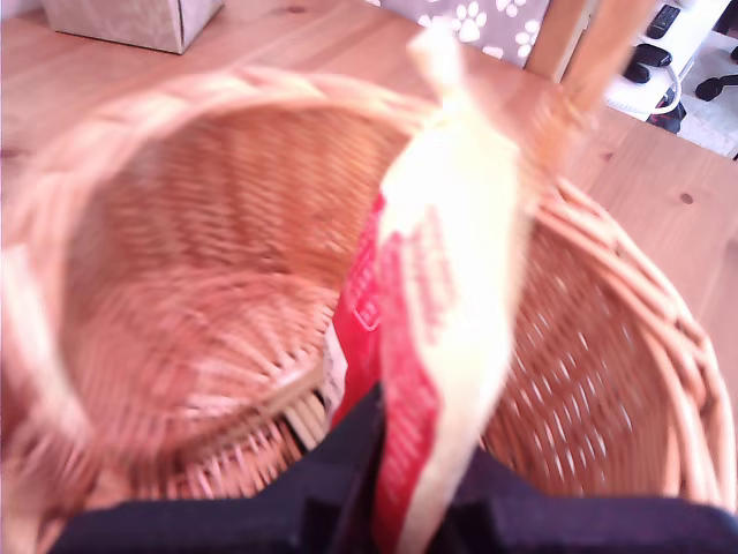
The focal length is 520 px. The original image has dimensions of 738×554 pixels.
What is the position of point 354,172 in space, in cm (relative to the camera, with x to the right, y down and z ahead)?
(-1.0, -4.7, 22.2)

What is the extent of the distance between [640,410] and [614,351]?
0.019 meters

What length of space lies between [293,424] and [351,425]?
0.133 metres

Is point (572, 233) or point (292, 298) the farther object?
point (292, 298)

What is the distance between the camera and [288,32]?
1.524 feet

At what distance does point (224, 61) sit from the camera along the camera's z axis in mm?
427

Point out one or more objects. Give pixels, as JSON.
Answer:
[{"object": "red bag", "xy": [398, 382]}]

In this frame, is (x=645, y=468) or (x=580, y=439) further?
(x=580, y=439)

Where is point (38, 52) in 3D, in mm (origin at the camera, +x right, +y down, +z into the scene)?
(-267, -182, 412)

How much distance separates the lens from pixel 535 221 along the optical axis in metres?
0.185

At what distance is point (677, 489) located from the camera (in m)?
0.129

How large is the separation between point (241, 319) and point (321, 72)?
26.0cm

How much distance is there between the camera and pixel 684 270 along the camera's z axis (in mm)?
329

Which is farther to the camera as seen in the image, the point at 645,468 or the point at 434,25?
the point at 434,25

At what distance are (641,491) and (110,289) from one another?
191 millimetres

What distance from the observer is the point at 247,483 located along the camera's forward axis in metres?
0.213

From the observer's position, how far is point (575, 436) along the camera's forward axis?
0.187 m

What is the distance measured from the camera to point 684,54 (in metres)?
1.282
